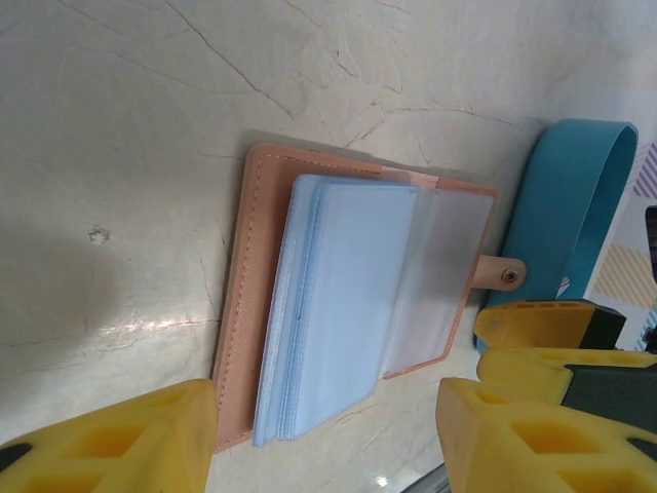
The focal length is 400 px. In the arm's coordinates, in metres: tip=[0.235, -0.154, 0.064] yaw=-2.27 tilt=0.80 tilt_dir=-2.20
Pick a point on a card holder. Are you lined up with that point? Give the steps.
Card holder: pixel (349, 298)
Going straight down, the gripper lands at: (216, 323)
Offset right in the image ≈ 0.048 m
Offset up in the image ≈ -0.007 m, ignoring height (the point only appears above the landing spot because of the viewpoint)
Image right, in the arm's axes = (cos(yaw), sin(yaw)) = (cos(-2.27), sin(-2.27)) = (-0.644, -0.765)
Image up, in the arm's axes = (-sin(yaw), cos(yaw)) = (0.765, -0.644)
Move = offset right × image right + offset up × image up = 0.048 × (-0.644, -0.765) + (-0.007) × (0.765, -0.644) = (-0.036, -0.032) m
New position = tip + move = (0.235, -0.154) + (-0.036, -0.032) = (0.199, -0.186) m
Length of the move = √((-0.036)² + (-0.032)²) = 0.048 m
Lined up (within 0.02 m)? 0.048 ≥ 0.02, so no
